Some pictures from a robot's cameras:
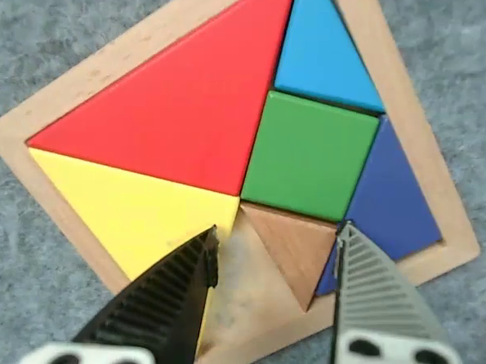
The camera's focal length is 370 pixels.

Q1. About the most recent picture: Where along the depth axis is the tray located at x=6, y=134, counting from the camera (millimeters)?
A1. about 112 millimetres

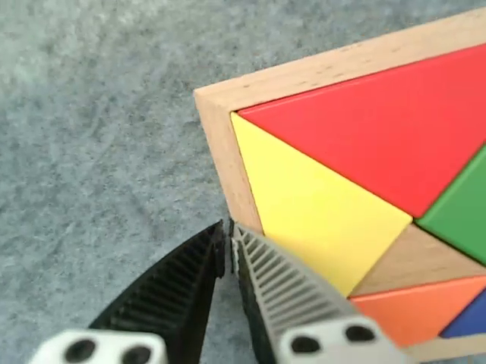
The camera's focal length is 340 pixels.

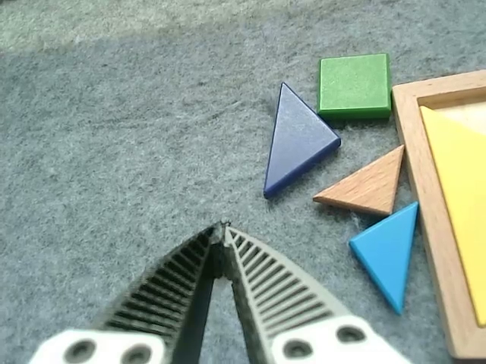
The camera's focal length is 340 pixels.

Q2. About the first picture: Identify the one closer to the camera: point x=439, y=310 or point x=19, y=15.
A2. point x=19, y=15

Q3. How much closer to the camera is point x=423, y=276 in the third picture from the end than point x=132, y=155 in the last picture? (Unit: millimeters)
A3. 76 millimetres

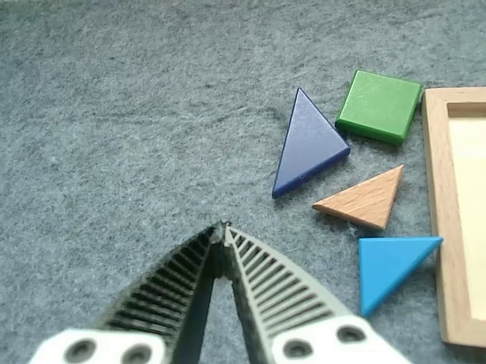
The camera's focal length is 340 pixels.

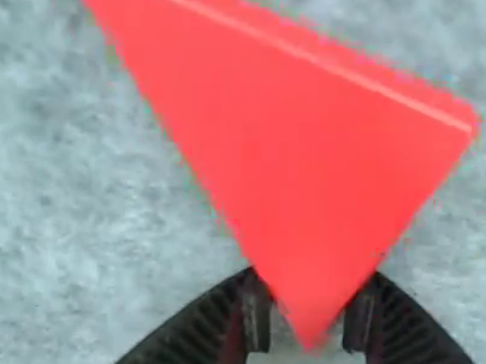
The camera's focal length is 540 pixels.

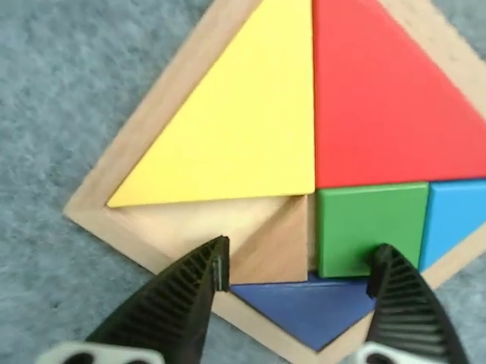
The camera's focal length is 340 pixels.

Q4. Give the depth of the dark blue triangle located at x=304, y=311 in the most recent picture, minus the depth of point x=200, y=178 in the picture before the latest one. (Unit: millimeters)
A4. 28 millimetres

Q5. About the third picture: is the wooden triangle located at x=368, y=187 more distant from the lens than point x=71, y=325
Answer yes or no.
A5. no

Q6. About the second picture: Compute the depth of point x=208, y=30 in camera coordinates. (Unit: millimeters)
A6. about 100 millimetres

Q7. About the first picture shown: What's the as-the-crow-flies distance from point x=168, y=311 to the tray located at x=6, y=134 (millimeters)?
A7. about 74 millimetres

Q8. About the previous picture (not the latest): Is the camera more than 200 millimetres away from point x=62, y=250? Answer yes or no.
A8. no

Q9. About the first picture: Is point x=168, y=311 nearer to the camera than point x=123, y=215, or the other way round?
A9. point x=168, y=311

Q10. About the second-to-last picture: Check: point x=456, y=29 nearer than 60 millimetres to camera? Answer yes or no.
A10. no

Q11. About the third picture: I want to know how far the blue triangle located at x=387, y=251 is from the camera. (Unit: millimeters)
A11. about 141 millimetres

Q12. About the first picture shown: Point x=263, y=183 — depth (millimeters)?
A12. about 116 millimetres

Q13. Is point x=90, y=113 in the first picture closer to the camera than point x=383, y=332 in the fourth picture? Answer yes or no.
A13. yes

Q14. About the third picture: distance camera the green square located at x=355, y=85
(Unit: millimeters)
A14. about 171 millimetres

